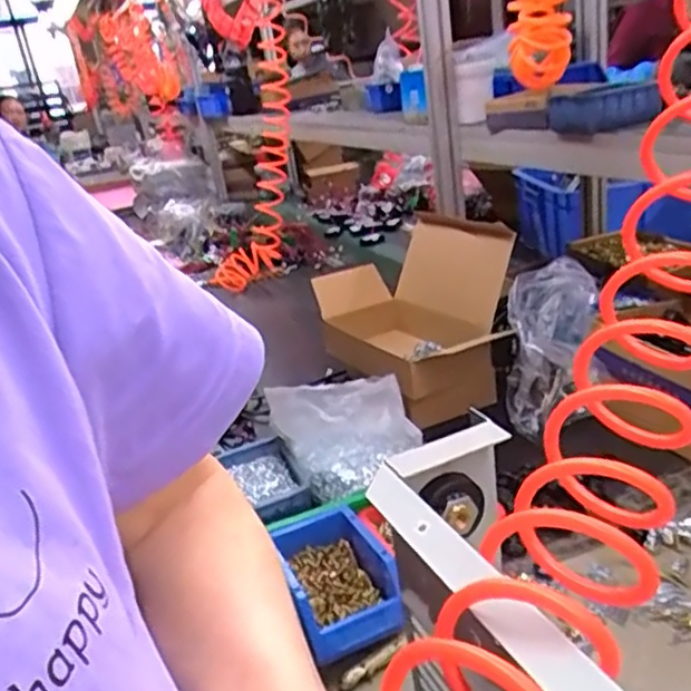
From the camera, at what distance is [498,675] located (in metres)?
0.25

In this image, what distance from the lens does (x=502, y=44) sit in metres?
1.39

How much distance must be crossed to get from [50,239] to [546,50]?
802 millimetres

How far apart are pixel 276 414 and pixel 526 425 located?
353mm

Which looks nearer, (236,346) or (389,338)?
(236,346)

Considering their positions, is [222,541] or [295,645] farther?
[222,541]

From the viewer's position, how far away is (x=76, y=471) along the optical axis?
0.875ft

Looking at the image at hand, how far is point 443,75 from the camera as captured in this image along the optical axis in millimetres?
1271

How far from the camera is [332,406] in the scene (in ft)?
2.64

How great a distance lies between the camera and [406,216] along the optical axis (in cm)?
231.2

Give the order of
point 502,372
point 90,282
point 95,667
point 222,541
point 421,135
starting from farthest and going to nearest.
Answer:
point 421,135 > point 502,372 > point 222,541 > point 90,282 > point 95,667

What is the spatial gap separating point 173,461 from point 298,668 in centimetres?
11.5

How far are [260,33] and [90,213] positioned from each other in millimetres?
2440

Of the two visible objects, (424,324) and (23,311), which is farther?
(424,324)

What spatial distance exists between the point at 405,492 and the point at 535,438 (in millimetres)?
623

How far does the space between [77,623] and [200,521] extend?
0.453 ft

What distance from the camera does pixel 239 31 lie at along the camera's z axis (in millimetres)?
2371

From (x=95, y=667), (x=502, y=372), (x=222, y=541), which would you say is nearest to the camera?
(x=95, y=667)

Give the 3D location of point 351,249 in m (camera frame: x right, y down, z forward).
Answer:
(0.019, -0.293, 2.100)

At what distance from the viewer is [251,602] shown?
347 mm

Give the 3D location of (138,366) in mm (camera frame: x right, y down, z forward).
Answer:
(-89, 9, 299)

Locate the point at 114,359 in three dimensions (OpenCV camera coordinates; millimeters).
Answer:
(-95, 6, 285)

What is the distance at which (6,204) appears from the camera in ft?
0.84
